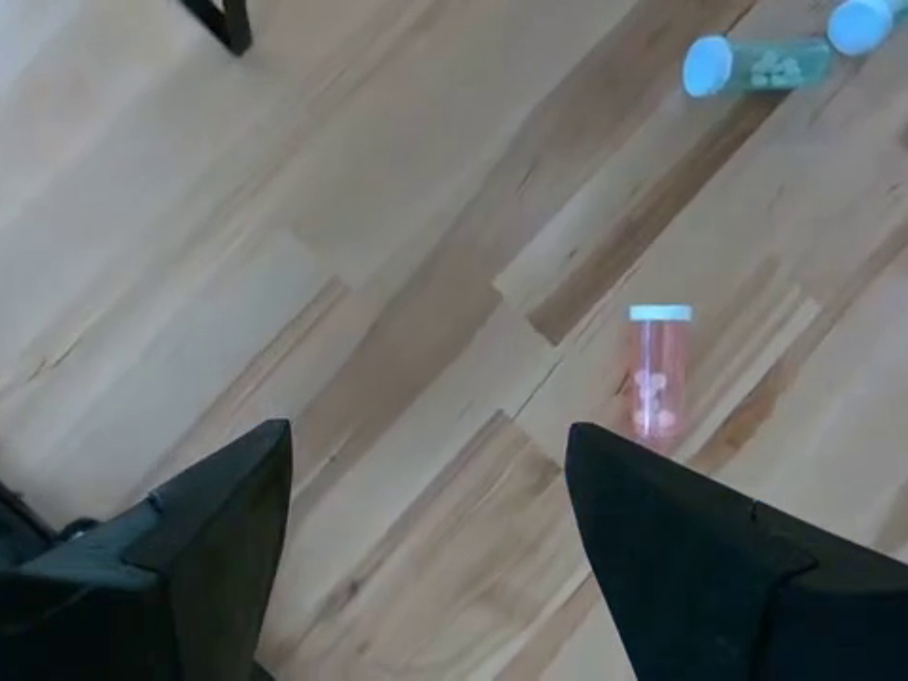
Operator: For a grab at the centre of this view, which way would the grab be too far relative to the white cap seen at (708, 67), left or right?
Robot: Left.
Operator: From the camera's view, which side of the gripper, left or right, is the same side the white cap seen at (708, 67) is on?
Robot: Right.
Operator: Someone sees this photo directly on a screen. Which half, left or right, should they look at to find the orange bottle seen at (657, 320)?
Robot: Right.
